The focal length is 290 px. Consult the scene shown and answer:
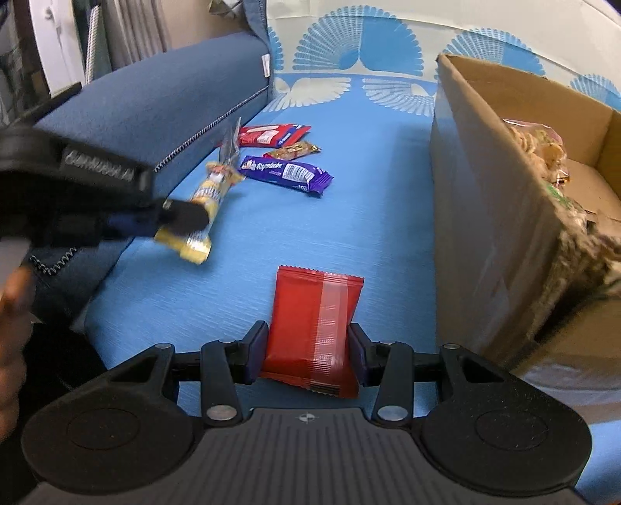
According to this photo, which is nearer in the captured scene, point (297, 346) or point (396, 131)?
point (297, 346)

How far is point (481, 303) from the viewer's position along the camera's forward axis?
0.096m

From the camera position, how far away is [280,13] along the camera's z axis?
1.486 feet

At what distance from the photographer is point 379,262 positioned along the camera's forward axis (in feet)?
0.707

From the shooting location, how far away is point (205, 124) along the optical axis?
37.4 centimetres

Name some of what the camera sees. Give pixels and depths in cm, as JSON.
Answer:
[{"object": "red packet", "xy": [315, 330], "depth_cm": 13.3}]

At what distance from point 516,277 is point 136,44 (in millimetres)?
1030

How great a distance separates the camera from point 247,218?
26.7cm

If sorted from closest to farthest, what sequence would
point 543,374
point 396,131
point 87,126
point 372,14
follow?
point 543,374 → point 87,126 → point 396,131 → point 372,14

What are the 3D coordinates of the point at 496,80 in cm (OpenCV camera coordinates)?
(22.3, -21.4, 24.1)

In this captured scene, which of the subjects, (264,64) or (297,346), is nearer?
(297,346)

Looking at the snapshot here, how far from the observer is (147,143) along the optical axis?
27.7 cm

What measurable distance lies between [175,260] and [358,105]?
16.41 inches

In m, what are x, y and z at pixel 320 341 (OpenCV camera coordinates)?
(0.005, 0.037, 0.130)

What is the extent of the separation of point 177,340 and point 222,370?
131 mm

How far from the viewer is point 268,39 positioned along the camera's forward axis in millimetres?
485

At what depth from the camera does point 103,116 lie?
21.5 cm

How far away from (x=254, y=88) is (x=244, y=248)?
406 mm
